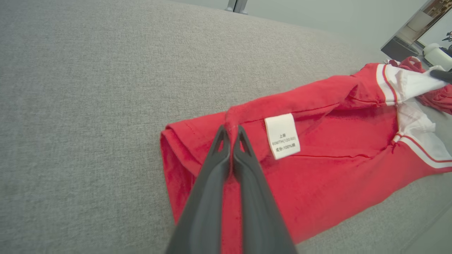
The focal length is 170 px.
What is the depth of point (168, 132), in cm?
13.8
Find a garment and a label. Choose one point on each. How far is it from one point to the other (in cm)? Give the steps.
Garment: pixel (372, 147), depth ≈ 22.3 cm
Label: pixel (280, 124), depth ≈ 13.2 cm
Gap in the image plane ≈ 15.8 cm
Depth gap = 22.3 - 13.2 = 9.1 cm
Straight-line distance = √(gap in the image plane² + depth gap²) = √(15.8² + 9.1²) = 18.2 cm
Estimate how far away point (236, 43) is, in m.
0.270
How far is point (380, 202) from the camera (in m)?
0.177
